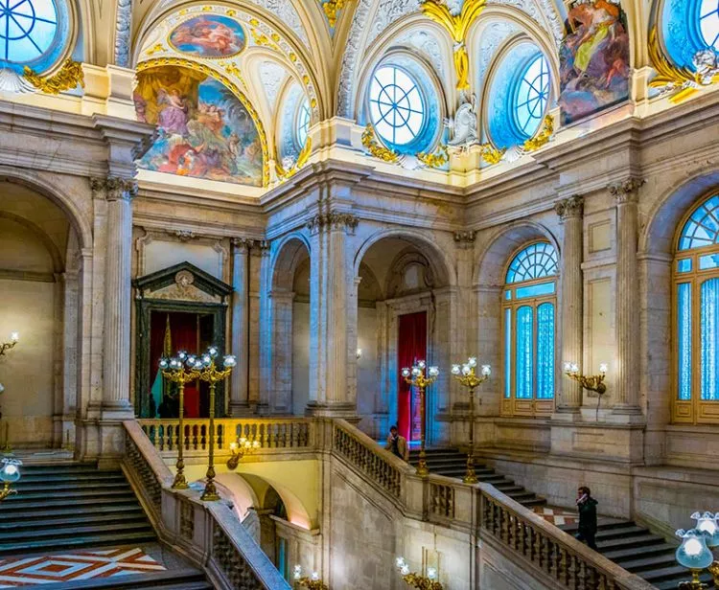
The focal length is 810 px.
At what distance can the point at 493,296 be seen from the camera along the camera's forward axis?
21203mm

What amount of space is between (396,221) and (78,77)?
8.16 m

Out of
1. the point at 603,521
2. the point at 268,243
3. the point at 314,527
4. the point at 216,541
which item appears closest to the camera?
the point at 216,541

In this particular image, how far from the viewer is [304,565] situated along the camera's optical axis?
19.3 m

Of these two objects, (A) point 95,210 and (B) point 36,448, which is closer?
(A) point 95,210

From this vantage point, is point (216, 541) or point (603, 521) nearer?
point (216, 541)

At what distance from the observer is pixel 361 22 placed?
19.3m

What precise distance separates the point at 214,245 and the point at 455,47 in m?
8.33

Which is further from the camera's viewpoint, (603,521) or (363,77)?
(363,77)

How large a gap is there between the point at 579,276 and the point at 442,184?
4.96 metres

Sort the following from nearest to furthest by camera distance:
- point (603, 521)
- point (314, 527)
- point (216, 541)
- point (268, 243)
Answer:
point (216, 541) → point (603, 521) → point (314, 527) → point (268, 243)

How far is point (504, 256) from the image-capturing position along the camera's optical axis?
21.1 meters

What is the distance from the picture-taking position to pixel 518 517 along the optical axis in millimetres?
13719

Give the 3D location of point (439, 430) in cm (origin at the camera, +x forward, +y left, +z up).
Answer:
(2125, -210, -356)

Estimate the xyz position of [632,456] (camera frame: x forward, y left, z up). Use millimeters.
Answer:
(15867, -5349, -3168)

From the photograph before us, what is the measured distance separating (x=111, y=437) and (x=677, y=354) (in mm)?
11325

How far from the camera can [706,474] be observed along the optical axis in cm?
1472

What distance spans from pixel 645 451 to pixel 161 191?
1338cm

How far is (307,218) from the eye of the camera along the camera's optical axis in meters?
20.3

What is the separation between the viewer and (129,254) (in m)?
16.2

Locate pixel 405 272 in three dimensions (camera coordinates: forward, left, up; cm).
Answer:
(2400, -135, 67)

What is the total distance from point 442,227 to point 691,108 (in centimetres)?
746

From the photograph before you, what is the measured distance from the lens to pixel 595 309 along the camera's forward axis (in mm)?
17094
